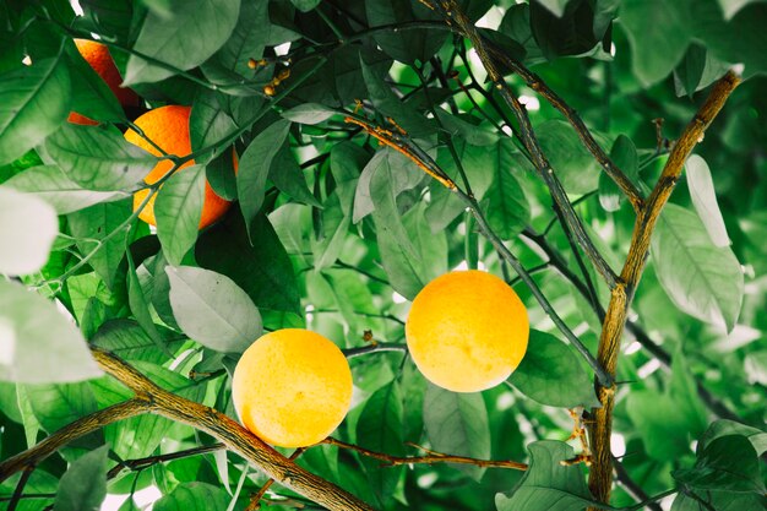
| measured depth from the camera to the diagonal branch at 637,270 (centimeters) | 64.6 |
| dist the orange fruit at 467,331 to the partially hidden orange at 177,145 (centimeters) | 21.0 |
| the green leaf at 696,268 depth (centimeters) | 72.7 |
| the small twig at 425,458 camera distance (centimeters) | 69.9 |
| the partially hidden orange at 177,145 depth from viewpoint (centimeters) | 70.2 |
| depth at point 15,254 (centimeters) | 44.6 |
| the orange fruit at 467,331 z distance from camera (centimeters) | 66.6 |
